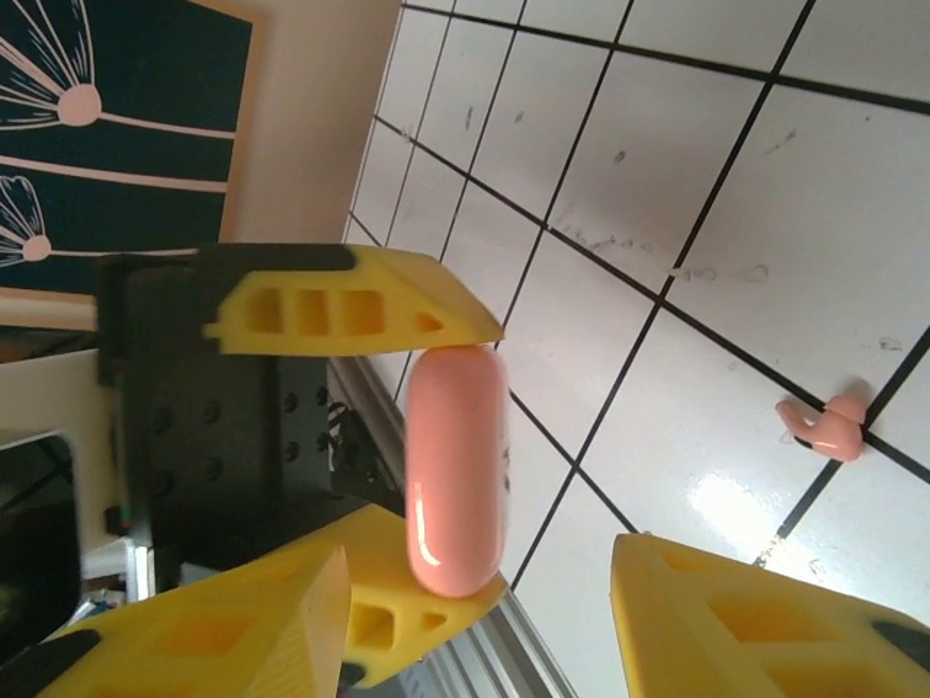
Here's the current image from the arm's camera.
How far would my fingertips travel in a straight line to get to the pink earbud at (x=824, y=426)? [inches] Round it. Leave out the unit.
6
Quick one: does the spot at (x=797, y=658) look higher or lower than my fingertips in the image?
lower
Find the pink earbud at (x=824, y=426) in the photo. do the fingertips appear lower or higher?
lower
